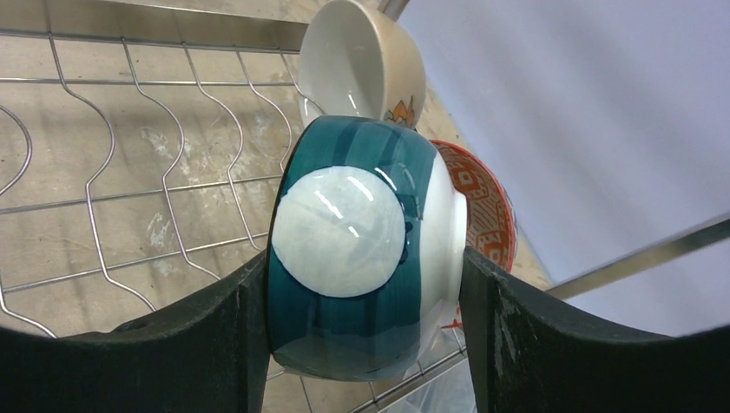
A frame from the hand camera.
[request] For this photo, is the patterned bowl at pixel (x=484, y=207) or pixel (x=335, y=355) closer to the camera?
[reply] Pixel (x=335, y=355), by the look of it.
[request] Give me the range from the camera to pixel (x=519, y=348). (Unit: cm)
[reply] 7.9 cm.
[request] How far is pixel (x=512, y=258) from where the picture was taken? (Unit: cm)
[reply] Around 22.3 cm.
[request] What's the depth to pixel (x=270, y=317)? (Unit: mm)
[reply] Roughly 117 mm.
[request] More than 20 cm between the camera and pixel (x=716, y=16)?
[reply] Yep
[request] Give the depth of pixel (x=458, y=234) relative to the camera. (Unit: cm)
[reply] It's about 13.3 cm away.
